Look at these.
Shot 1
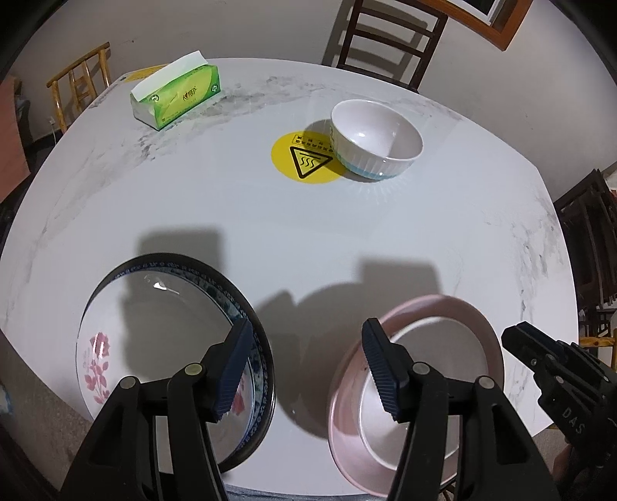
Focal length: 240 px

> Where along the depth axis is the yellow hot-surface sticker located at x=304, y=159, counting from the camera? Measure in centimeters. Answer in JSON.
{"result_cm": 27.4}
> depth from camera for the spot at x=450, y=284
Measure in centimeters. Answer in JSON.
{"result_cm": 24.2}
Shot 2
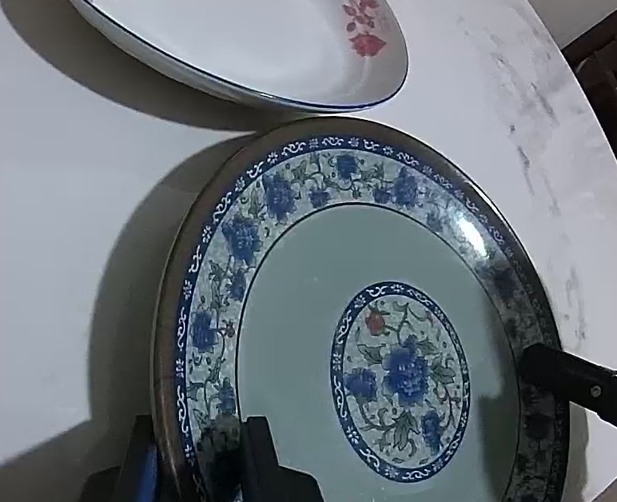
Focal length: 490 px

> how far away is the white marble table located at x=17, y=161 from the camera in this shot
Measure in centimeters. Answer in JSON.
{"result_cm": 12.6}
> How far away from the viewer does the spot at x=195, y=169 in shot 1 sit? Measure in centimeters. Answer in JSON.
{"result_cm": 25.2}
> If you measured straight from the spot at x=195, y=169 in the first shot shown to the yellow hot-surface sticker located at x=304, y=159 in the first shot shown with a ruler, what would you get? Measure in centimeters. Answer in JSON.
{"result_cm": 13.5}
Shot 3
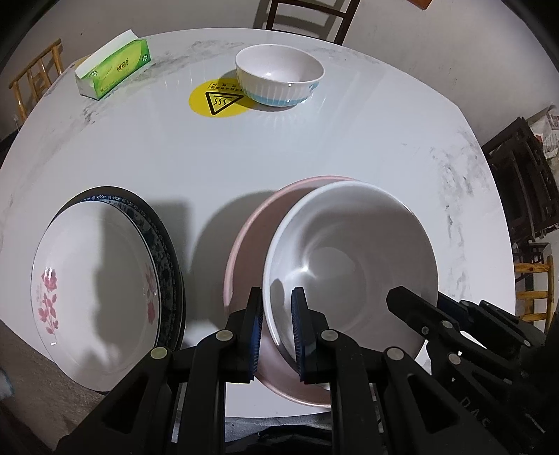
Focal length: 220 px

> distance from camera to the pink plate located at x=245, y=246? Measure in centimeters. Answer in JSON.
{"result_cm": 12.3}
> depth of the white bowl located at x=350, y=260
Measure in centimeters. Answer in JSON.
{"result_cm": 15.8}
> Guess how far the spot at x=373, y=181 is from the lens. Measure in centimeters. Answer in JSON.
{"result_cm": 25.3}
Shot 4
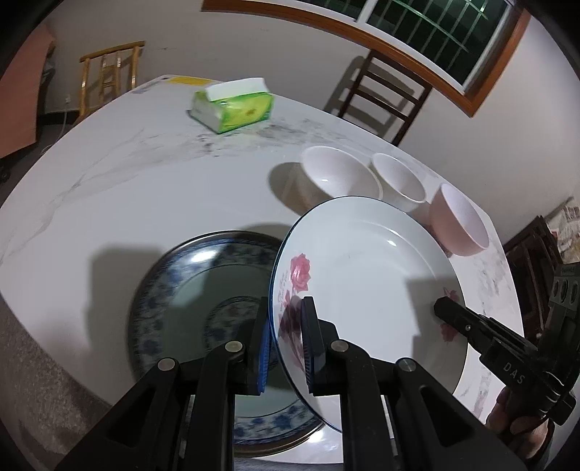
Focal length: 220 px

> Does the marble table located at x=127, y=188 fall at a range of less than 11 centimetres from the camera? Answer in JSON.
{"result": false}
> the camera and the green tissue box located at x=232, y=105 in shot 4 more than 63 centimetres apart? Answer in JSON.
{"result": false}
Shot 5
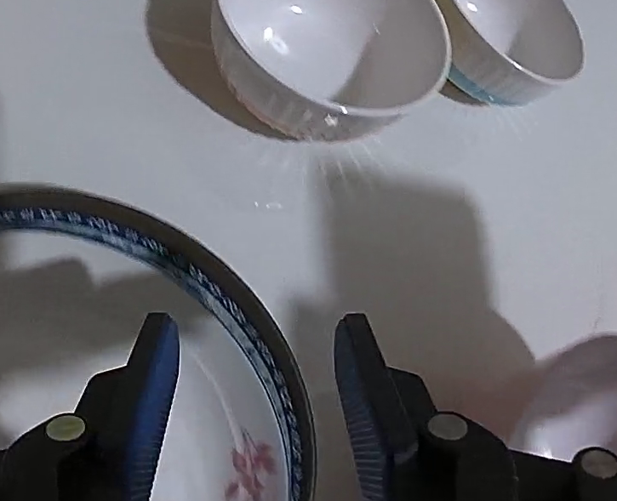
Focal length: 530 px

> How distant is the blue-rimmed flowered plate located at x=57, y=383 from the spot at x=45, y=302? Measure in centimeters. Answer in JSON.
{"result_cm": 3.3}
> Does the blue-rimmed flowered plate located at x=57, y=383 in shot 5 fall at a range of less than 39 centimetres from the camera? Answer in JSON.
{"result": true}
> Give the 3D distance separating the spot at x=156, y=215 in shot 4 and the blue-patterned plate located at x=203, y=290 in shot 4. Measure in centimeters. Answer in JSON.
{"result_cm": 11.5}
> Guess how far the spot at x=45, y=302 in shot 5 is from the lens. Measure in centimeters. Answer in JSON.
{"result_cm": 17.6}
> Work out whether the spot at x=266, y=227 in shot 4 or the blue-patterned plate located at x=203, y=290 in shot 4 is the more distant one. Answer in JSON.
{"result": "spot at x=266, y=227 in shot 4"}
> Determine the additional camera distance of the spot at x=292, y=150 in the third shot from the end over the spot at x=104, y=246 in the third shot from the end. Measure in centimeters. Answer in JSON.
{"result_cm": 8.2}
